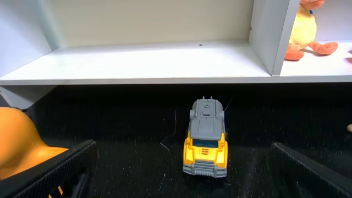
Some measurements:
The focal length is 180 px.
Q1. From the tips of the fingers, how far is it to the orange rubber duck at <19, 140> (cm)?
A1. Approx. 18 cm

